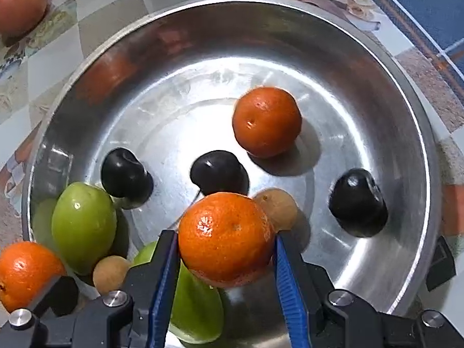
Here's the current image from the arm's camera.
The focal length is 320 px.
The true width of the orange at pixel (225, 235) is 1.3 inches.
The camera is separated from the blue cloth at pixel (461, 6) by 6.9 inches.
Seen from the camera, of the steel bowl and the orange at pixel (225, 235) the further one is the steel bowl.
